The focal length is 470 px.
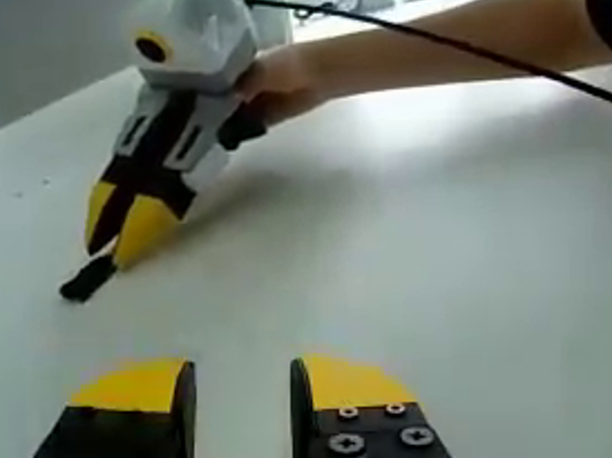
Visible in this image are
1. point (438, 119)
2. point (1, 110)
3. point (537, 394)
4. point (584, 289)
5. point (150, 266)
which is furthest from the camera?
point (1, 110)

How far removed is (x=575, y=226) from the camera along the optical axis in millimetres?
228

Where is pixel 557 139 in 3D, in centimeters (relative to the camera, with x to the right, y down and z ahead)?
(18.8, -5.6, 31.1)

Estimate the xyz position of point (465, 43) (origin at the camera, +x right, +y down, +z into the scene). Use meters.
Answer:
(0.119, -0.126, 0.309)

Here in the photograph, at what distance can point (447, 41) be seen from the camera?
310 millimetres

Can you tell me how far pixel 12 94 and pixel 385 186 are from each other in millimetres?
3935

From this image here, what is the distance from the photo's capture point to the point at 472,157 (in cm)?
32.0

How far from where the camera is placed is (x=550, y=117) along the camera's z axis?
346 millimetres

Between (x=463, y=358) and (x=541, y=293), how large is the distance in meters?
0.051

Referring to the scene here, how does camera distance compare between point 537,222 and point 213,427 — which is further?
point 537,222

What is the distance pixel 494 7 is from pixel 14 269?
412 millimetres

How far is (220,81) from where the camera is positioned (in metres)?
0.286

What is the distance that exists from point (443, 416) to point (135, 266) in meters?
0.203

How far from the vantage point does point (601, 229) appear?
0.219 meters

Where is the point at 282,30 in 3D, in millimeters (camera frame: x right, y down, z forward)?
(-43, -422, 950)

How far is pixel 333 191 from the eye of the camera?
0.324 m

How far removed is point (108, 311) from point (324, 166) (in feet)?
0.637

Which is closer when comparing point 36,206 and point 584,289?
point 584,289

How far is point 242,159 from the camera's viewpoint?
1.346 feet

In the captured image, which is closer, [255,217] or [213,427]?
[213,427]

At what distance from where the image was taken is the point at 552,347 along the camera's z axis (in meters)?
0.170

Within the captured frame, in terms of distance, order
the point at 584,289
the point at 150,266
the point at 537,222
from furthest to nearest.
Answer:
the point at 150,266, the point at 537,222, the point at 584,289

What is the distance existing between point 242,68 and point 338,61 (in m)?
0.079
